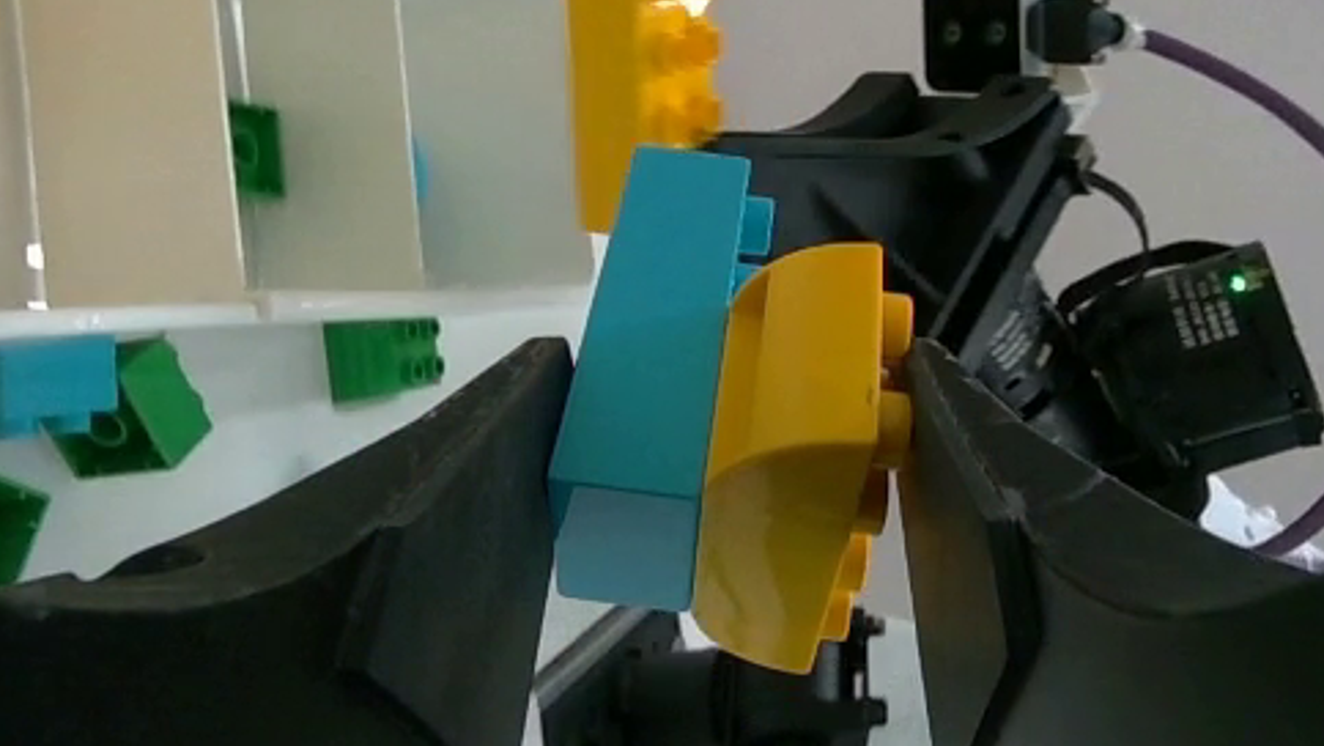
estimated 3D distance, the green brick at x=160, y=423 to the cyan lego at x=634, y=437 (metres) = 0.212
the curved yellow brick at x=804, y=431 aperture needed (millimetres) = 21
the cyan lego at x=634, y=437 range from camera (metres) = 0.132
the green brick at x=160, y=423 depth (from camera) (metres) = 0.282
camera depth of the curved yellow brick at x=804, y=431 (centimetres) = 12.4
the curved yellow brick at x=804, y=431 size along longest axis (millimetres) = 61
